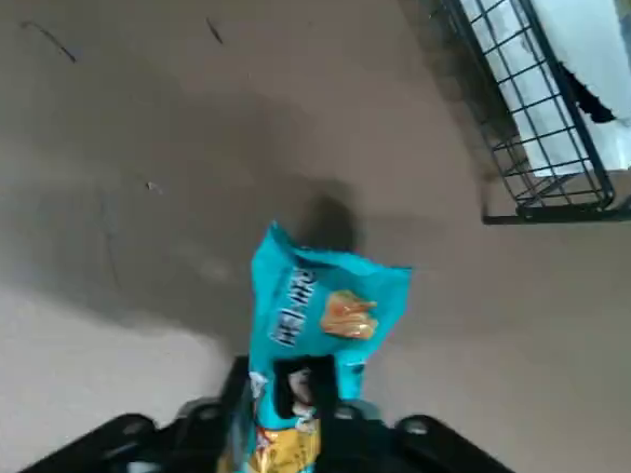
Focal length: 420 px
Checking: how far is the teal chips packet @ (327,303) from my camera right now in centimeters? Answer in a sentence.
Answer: The teal chips packet @ (327,303) has a depth from the camera of 13.0 centimeters.
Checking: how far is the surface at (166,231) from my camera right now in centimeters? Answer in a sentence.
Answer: The surface at (166,231) has a depth from the camera of 16.1 centimeters.
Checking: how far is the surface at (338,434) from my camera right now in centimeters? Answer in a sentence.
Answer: The surface at (338,434) has a depth from the camera of 9.8 centimeters.
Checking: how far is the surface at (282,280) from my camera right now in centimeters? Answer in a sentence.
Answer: The surface at (282,280) has a depth from the camera of 12.7 centimeters.
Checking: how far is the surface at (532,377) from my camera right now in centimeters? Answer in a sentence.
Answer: The surface at (532,377) has a depth from the camera of 21.6 centimeters.
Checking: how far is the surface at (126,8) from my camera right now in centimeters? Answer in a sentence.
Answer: The surface at (126,8) has a depth from the camera of 15.5 centimeters.
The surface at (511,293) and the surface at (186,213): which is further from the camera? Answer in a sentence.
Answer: Of the surface at (511,293) and the surface at (186,213), the one with the larger depth is the surface at (511,293).
